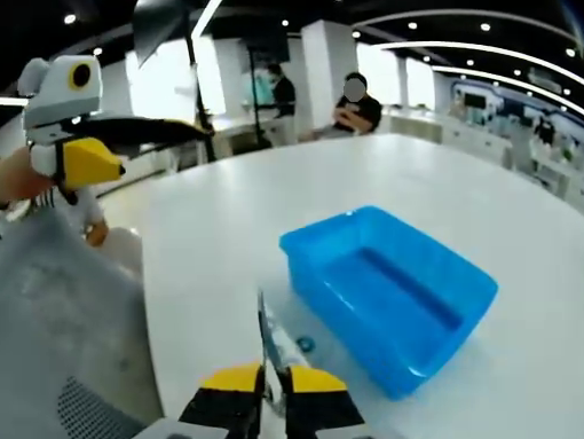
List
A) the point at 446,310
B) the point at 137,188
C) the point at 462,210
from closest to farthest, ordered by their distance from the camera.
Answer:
the point at 446,310 < the point at 462,210 < the point at 137,188

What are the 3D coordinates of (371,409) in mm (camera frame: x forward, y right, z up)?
(121, 58, -126)

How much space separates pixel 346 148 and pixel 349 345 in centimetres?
74.0

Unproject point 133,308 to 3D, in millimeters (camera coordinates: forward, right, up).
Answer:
(210, -173, -94)

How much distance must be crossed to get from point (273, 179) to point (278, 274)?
0.32 m

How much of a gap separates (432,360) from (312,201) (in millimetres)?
339

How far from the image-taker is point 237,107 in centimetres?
368.8

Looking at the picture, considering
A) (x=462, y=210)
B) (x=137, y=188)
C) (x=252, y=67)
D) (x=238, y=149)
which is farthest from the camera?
(x=137, y=188)

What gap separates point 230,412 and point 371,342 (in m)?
0.11

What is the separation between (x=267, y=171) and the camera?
599mm

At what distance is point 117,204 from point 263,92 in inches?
95.23

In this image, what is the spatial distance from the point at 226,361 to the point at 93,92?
10.82 inches

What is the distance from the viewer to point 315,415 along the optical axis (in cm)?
5.8

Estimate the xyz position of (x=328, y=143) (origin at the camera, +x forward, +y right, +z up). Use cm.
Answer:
(87.6, 13.8, 28.5)

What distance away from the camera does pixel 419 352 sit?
0.505ft

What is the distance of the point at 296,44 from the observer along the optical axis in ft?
11.53

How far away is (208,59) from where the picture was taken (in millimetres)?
3151

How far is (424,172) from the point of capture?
556 mm

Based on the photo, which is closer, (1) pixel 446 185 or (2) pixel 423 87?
(1) pixel 446 185

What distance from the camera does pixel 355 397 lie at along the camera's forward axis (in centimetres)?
13.2

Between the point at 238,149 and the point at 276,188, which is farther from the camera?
the point at 238,149

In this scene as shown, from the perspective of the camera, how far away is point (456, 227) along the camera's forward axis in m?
0.32

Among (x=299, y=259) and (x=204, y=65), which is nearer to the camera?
(x=299, y=259)
